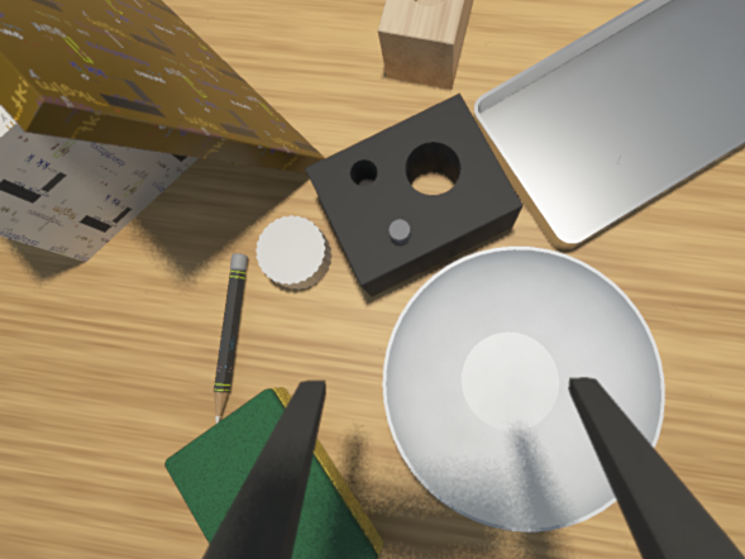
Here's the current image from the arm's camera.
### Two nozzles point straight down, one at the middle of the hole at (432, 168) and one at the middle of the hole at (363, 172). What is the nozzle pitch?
Around 0.034m.

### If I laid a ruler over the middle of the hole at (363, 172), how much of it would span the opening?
Around 0.014m.

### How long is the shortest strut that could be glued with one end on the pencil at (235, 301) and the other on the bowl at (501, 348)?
Around 0.092m.

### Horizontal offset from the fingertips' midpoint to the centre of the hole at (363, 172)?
Around 0.105m.

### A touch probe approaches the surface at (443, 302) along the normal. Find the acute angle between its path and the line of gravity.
Around 53°.

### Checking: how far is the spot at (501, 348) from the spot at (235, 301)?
Around 0.142m.

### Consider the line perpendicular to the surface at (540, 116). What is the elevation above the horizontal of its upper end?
Around 90°.

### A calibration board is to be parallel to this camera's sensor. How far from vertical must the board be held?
Around 79°.

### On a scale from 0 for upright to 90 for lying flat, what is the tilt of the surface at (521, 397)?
Around 90°.

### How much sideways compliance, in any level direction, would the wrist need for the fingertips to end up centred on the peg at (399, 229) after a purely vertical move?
Around 0.070m.

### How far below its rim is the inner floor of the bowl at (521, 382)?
Around 0.044m.

